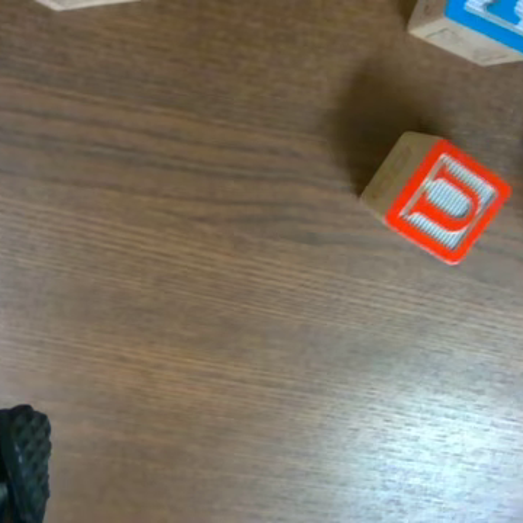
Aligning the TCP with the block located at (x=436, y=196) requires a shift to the right.
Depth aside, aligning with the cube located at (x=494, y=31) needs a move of 5.9cm right and 7.3cm up.
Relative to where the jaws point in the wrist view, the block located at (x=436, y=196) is 2.8cm up.
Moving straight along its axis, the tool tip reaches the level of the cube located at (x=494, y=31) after 7.2cm.
